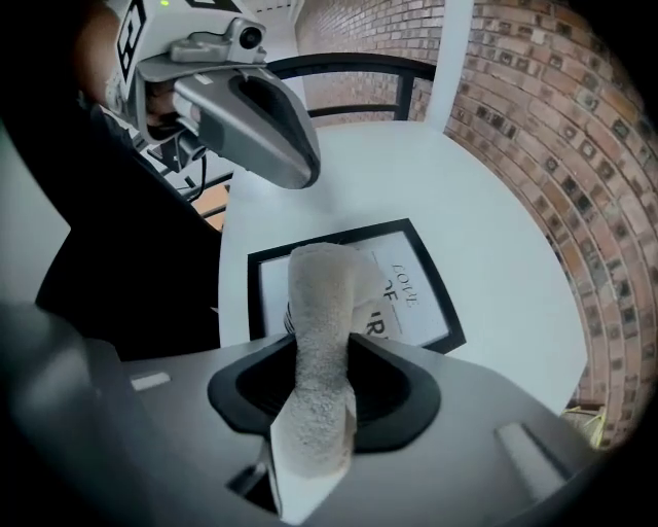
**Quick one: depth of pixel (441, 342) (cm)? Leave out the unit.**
12.5

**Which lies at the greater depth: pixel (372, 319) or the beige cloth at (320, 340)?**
pixel (372, 319)

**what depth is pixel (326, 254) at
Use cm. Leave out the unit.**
11.1

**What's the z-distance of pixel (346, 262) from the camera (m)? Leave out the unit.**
0.108

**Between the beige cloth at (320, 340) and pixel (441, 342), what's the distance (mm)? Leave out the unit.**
127

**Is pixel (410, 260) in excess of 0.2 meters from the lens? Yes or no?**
no

